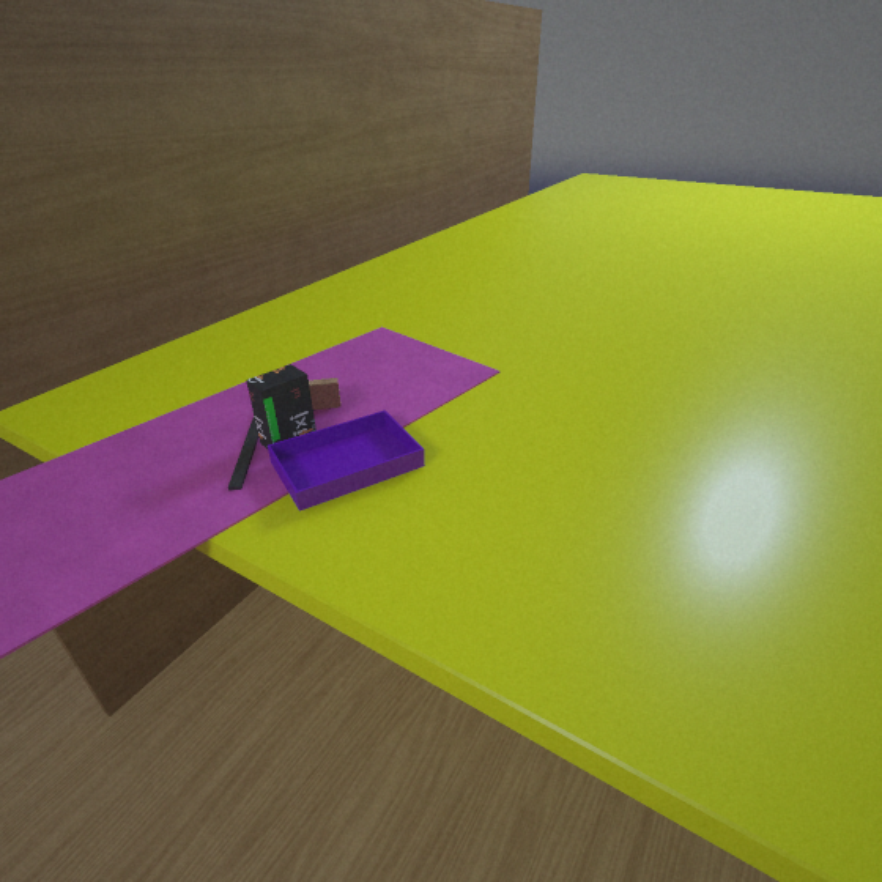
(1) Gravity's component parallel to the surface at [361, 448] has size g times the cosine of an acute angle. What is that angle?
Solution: 90 degrees
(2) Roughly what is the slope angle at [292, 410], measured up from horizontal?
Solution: 90 degrees
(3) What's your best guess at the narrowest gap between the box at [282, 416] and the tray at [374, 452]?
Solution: 0.7cm
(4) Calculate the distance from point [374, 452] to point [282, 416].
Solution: 9.3cm
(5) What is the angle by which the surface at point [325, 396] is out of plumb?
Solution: 0 degrees
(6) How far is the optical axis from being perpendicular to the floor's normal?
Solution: 34 degrees
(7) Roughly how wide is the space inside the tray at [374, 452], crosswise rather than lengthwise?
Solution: 7.8cm
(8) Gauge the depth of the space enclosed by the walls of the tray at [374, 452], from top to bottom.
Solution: 1.8cm
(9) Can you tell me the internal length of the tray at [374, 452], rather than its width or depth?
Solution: 11.9cm
